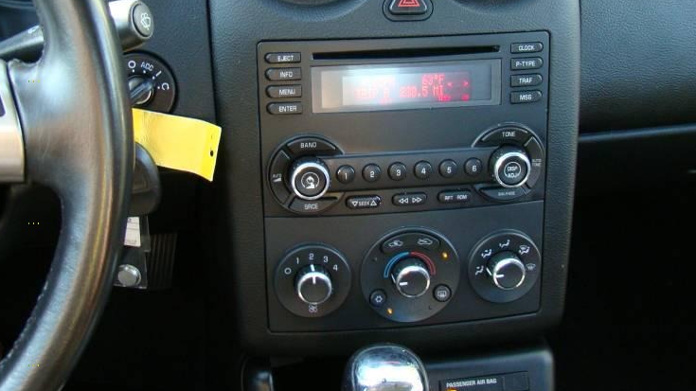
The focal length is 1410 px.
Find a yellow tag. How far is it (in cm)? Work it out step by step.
Position in the image: (177, 141)
Edges: (132, 120), (215, 157)
Apparent size = √((215 − 132)² + (157 − 120)²) = 91 px
Real size ≈ 6.0 cm
Depth = focal length × real size / apparent size = 1410 × 6.0 / 91 = 93.0 cm
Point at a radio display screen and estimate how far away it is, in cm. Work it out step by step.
Position in the image: (405, 86)
Edges: (314, 90), (498, 80)
Apparent size = √((498 − 314)² + (90 − 80)²) = 184 px
Real size ≈ 13.1 cm
Depth = focal length × real size / apparent size = 1410 × 13.1 / 184 = 100.4 cm
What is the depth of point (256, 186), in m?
1.010
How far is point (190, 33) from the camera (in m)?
0.996
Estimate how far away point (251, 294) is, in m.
1.038
